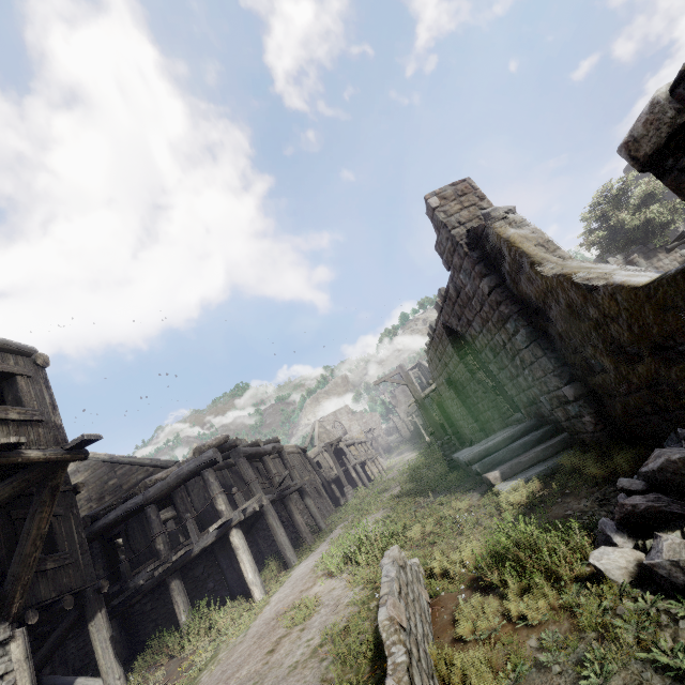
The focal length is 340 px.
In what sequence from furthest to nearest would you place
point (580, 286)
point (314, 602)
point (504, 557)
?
point (314, 602) → point (580, 286) → point (504, 557)

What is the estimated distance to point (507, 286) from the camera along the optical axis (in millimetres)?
7688

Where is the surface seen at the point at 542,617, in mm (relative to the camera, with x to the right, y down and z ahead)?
(2090, 2874, 3586)

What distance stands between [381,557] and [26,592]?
7706mm

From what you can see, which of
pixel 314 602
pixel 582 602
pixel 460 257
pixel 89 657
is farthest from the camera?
pixel 89 657

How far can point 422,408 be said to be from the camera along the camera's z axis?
47.6 feet

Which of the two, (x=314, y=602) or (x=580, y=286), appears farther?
(x=314, y=602)

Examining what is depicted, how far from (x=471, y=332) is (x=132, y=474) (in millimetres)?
15001

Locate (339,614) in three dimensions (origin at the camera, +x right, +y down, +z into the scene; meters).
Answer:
(-0.05, 4.60, 5.79)

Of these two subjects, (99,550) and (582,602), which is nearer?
(582,602)

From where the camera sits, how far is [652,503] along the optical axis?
12.1 feet

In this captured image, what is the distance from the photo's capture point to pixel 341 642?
4.84 m

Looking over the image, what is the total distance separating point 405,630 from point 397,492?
40.4ft

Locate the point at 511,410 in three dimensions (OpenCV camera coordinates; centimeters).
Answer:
(612, 247, 1244)

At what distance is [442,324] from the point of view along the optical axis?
13.0m

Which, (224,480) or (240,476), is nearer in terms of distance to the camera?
(224,480)

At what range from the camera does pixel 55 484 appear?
775 cm

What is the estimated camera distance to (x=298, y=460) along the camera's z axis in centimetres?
2628

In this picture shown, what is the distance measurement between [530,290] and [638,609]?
5.37m

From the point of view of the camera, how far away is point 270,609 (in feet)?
26.3

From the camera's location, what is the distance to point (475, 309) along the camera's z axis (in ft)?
32.7

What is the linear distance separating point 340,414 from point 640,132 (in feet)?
177

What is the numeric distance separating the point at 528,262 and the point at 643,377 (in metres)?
2.68
